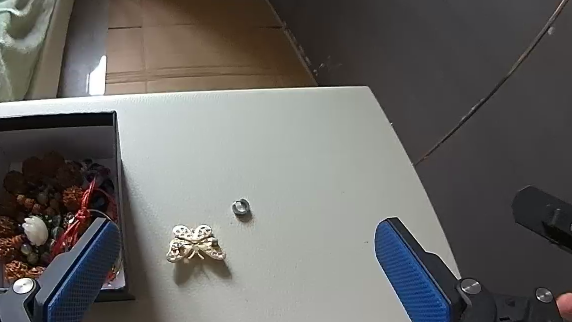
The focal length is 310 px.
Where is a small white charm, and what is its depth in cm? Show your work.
Position in the image: (189, 242)
Opposite edges: (169, 244), (218, 241)
Span in the image = √((218 - 169)² + (244 - 241)²) = 49 px
Actual span ≈ 3.5 cm
Distance = focal length × actual span / span in the image = 310 × 3.5 / 49 = 22.1 cm
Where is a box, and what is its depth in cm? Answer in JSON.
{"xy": [3, 142], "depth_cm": 17.2}
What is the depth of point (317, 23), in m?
1.008
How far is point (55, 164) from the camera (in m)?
0.184
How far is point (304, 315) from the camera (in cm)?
19.8
